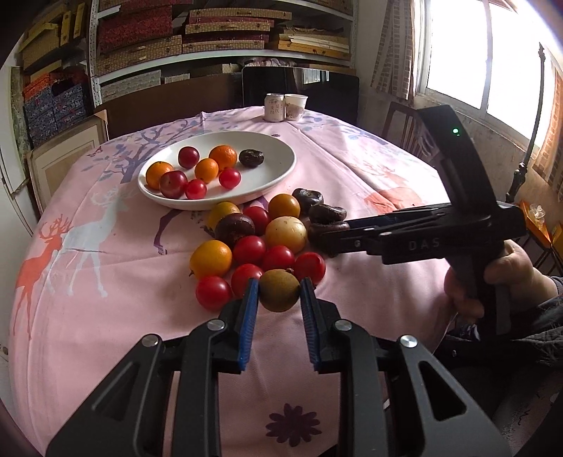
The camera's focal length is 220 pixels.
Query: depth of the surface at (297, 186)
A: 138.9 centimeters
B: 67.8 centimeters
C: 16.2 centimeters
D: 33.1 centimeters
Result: D: 33.1 centimeters
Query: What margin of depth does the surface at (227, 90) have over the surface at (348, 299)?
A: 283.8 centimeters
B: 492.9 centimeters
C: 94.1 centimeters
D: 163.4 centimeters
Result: C: 94.1 centimeters
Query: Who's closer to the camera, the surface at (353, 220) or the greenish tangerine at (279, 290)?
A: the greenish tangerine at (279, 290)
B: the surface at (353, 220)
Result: A: the greenish tangerine at (279, 290)
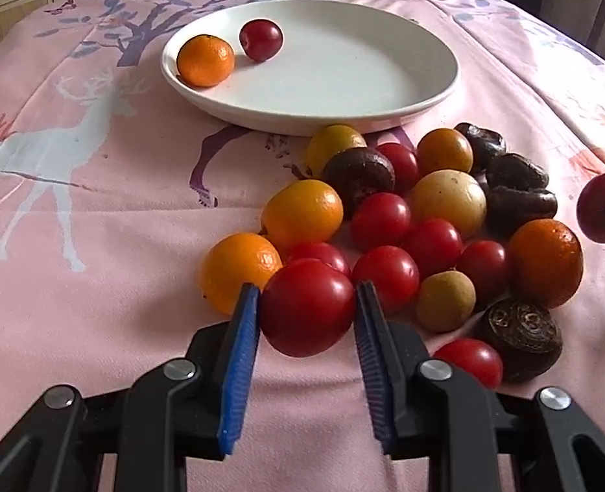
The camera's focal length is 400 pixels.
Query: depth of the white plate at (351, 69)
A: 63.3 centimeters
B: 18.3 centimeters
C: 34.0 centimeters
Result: C: 34.0 centimeters
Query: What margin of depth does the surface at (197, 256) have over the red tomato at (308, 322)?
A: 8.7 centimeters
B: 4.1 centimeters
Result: A: 8.7 centimeters
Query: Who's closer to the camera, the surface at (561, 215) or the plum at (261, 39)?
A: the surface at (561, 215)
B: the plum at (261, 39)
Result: A: the surface at (561, 215)
